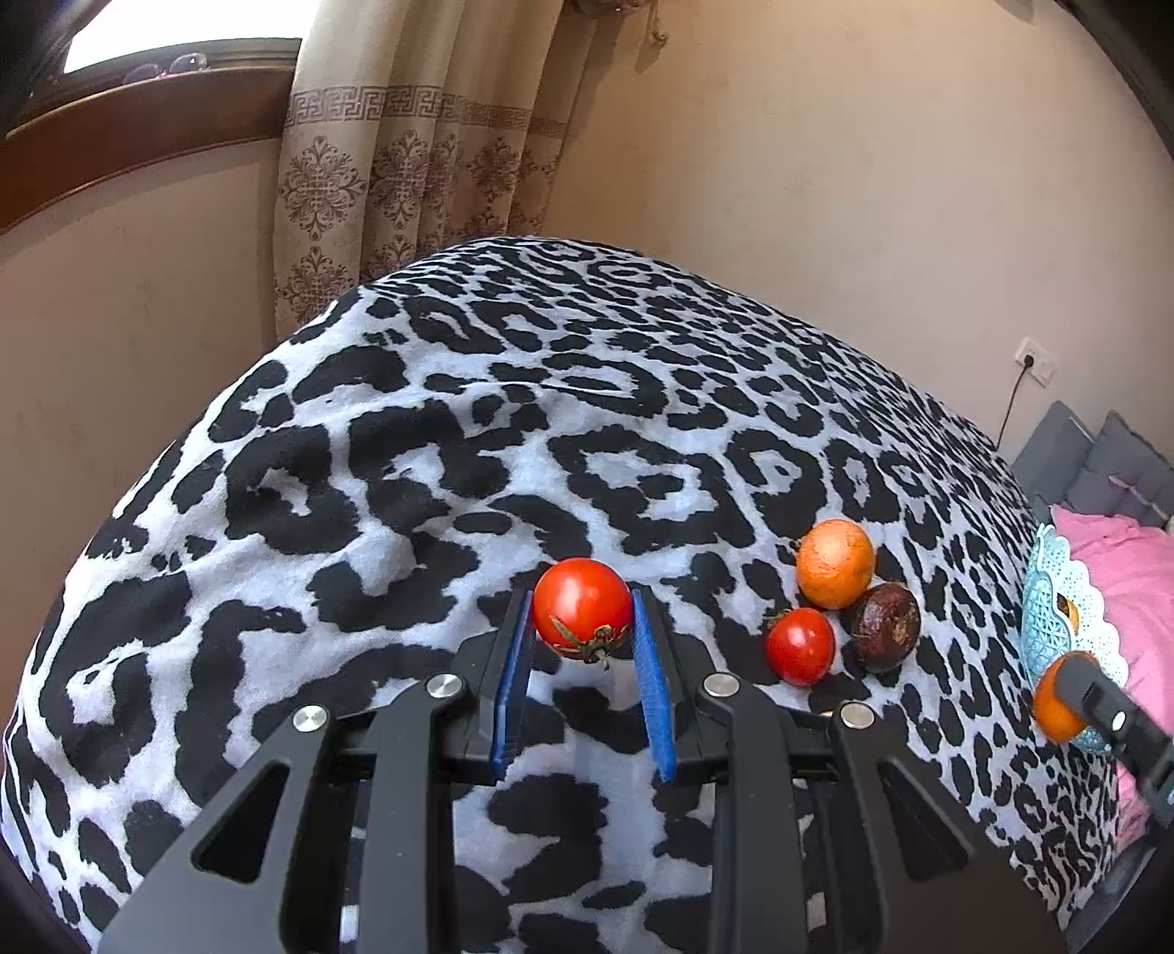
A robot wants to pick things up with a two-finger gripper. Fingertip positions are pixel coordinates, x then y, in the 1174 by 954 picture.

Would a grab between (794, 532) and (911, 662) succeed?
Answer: Yes

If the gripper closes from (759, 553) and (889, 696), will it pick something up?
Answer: No

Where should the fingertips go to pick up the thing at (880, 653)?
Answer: [[789, 537], [908, 669]]

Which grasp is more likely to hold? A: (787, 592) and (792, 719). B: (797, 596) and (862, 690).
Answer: A

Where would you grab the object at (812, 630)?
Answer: [[759, 600], [825, 707]]

